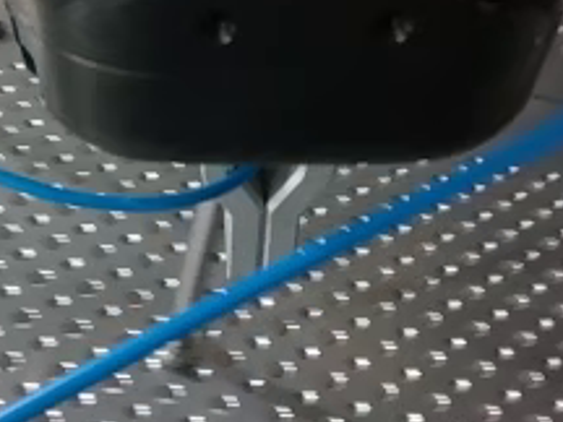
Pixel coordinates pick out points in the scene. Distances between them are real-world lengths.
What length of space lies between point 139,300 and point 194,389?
47 millimetres

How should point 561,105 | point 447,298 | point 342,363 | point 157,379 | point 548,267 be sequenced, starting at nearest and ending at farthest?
1. point 157,379
2. point 342,363
3. point 447,298
4. point 548,267
5. point 561,105

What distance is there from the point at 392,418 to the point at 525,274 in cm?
10.9

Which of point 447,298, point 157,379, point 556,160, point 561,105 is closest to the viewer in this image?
point 157,379

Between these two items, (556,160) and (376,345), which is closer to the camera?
(376,345)

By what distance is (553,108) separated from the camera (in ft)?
1.557

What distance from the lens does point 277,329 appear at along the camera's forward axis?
31.3cm

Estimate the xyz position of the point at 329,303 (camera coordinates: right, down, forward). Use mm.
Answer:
(20, 38, 329)

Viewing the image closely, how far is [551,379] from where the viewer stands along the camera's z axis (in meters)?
0.326

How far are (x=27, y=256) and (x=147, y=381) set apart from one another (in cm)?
7.7

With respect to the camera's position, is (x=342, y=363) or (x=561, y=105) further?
(x=561, y=105)

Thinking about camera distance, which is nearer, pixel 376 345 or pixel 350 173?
pixel 376 345

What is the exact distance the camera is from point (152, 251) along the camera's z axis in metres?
0.326

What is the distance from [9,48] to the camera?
0.404 m

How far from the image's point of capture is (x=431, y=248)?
0.370 metres

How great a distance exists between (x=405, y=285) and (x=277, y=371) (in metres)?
0.075

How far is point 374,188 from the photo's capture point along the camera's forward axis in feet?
1.281

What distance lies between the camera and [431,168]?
0.410m

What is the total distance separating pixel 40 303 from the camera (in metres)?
0.296

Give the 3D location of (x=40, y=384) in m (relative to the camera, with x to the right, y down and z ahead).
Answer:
(-0.085, 0.061, 0.272)

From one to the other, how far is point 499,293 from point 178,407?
0.155 metres

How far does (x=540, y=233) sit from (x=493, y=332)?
0.076 m

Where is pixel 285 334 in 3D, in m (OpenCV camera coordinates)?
(0.001, 0.050, 0.318)
